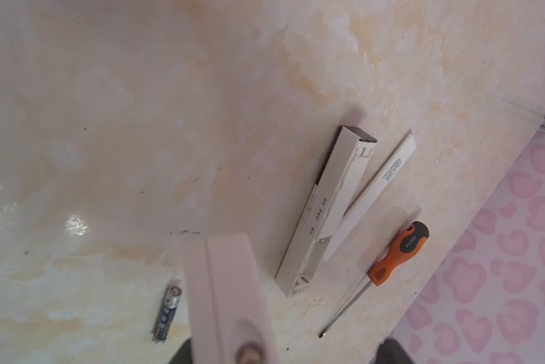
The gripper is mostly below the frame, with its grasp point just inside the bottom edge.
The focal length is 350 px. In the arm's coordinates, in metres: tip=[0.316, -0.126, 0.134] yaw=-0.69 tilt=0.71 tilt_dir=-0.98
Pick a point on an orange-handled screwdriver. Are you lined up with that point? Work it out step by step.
Orange-handled screwdriver: at (405, 246)
Where the gripper would land if it went straight down: (116, 139)
Offset right in the picture ~ 0.293 m
Offset up in the picture ~ -0.279 m
Picture right, in the arm's axes = (cos(yaw), sin(yaw)) = (cos(-0.69), sin(-0.69)) = (0.771, -0.637)
Picture up, in the arm's axes = (-sin(yaw), cos(yaw)) = (0.637, 0.771)
Move = offset right * picture right + offset up * picture up = 0.293 * (0.771, -0.637) + (-0.279) * (0.637, 0.771) = (0.048, -0.402) m
Target = tip + move = (0.316, -0.126) + (0.048, -0.402) = (0.364, -0.528) m
Distance to move = sqrt(0.048**2 + (-0.402)**2) = 0.405 m
Lined up (within 0.02 m)? 0.405 >= 0.02, so no
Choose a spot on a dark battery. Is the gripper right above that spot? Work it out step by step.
Dark battery: at (173, 292)
Where the gripper would land if it went straight down: (116, 139)
Offset right in the picture ~ 0.003 m
Offset up in the picture ~ -0.118 m
Picture right, in the arm's axes = (cos(yaw), sin(yaw)) = (cos(-0.69), sin(-0.69)) = (0.771, -0.637)
Picture up, in the arm's axes = (-sin(yaw), cos(yaw)) = (0.637, 0.771)
Move = offset right * picture right + offset up * picture up = 0.003 * (0.771, -0.637) + (-0.118) * (0.637, 0.771) = (-0.073, -0.093) m
Target = tip + move = (0.316, -0.126) + (-0.073, -0.093) = (0.243, -0.219) m
Distance to move = sqrt((-0.073)**2 + (-0.093)**2) = 0.118 m
Lined up (within 0.02 m)? 0.118 >= 0.02, so no
